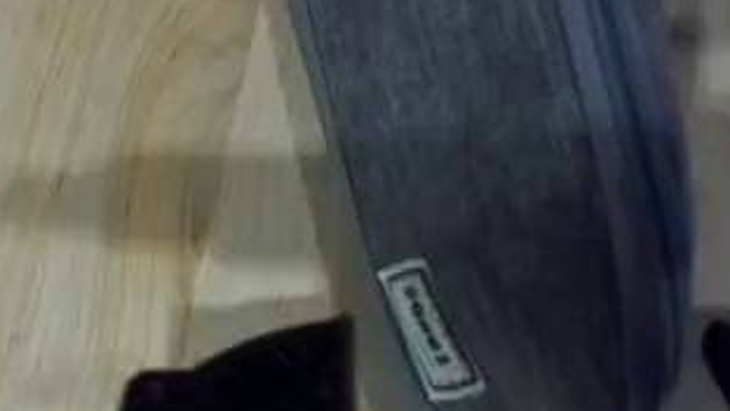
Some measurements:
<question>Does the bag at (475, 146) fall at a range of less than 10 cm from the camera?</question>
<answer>Nope</answer>
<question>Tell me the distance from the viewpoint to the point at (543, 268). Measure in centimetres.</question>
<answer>Approximately 19.1 cm</answer>
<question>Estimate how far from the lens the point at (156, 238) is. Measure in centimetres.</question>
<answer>Approximately 25.9 cm</answer>
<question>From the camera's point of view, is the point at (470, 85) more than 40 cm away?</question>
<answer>Nope</answer>
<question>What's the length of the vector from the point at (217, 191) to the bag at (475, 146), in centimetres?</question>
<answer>Approximately 9.5 cm</answer>
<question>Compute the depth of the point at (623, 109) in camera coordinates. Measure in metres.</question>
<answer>Approximately 0.196 m</answer>
